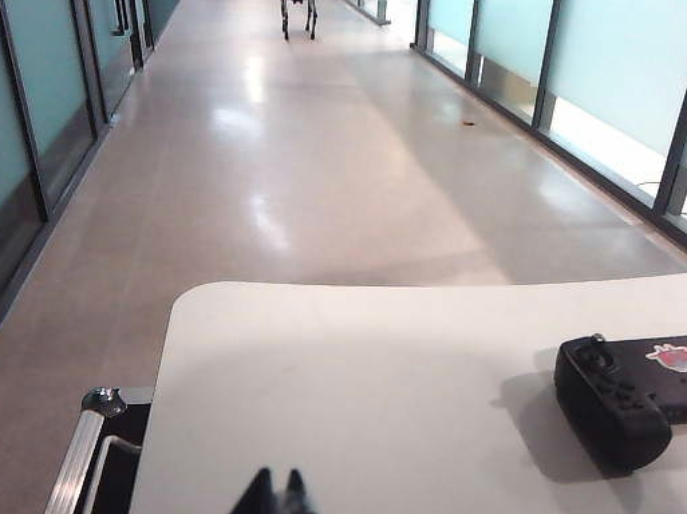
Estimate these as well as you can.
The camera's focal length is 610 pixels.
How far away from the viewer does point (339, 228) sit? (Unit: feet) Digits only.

7.6

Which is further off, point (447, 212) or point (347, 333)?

point (447, 212)

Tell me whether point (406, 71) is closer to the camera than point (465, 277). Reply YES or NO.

NO

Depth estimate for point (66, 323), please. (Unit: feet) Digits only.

5.8

